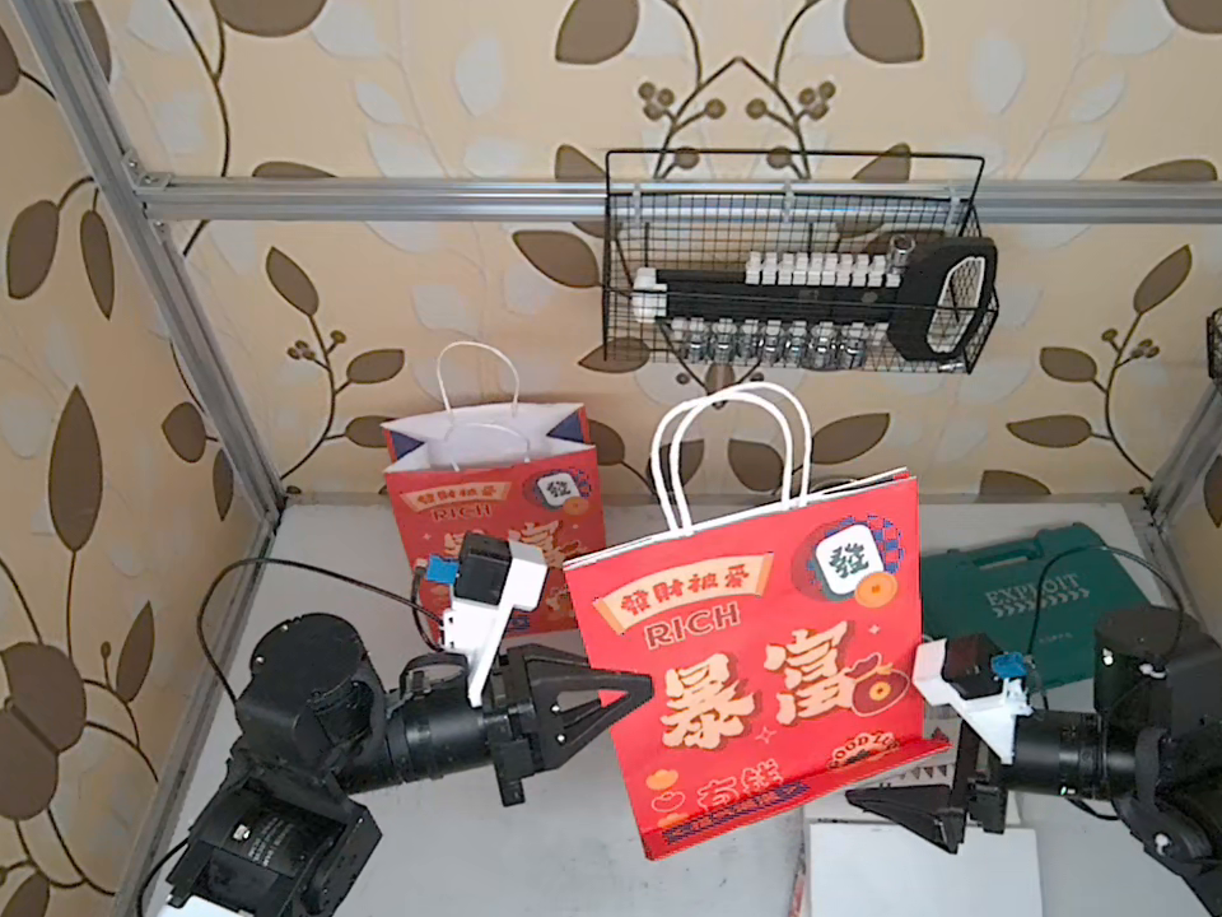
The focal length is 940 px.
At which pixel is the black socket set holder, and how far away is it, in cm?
(937, 299), 85.3 cm
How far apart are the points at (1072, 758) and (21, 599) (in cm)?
84.1
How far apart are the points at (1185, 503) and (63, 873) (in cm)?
134.8
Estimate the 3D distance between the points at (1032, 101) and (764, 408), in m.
0.614
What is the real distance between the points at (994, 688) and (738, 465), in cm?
71.0
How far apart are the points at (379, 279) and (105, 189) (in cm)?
26.3
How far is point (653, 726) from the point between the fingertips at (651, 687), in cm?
2.9
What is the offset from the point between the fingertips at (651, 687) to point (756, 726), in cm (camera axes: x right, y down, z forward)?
6.9, 3.0, 3.8
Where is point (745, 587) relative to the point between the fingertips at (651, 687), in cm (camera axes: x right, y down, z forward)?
5.6, -6.1, -2.2
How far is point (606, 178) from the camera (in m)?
0.898
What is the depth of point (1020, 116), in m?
0.881
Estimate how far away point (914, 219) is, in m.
0.928
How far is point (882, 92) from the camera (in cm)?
86.4
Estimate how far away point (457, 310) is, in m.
1.046
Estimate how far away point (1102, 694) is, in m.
0.578
